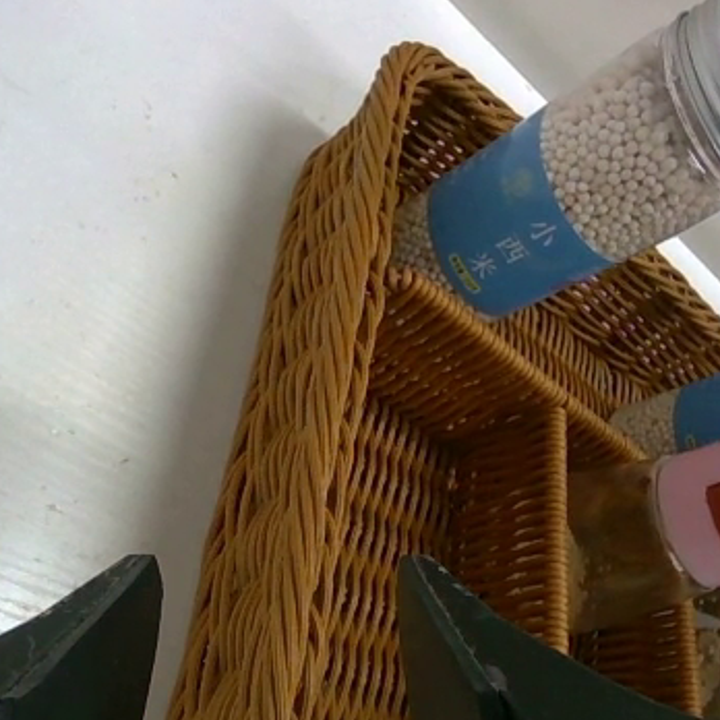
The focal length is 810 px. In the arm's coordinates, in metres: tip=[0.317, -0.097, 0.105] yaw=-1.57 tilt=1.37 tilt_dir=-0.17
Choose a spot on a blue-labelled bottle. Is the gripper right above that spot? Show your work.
Blue-labelled bottle: at (692, 125)
Where the gripper would land: (60, 659)
Error right in the image ≈ 0.102 m
Error up in the image ≈ 0.139 m
Image right, in the arm's axes = (cos(yaw), sin(yaw)) = (cos(-1.57), sin(-1.57)) = (0.001, -1.000)
Image up, in the arm's axes = (-sin(yaw), cos(yaw)) = (1.000, 0.001)
Move = error right × image right + error up × image up = 0.102 × (0.001, -1.000) + 0.139 × (1.000, 0.001) = (0.139, -0.102) m
Target = tip + move = (0.317, -0.097) + (0.139, -0.102) = (0.456, -0.199) m
Length of the move = √(0.139² + (-0.102)²) = 0.172 m
Lined up (within 0.02 m)? 0.172 ≥ 0.02, so no
